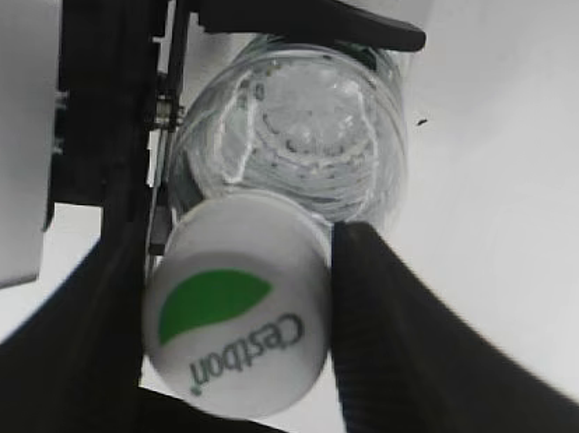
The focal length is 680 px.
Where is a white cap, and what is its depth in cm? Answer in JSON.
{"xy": [238, 326], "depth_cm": 10.7}
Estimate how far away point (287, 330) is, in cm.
10.7
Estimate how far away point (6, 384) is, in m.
0.073
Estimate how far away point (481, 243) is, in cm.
27.9
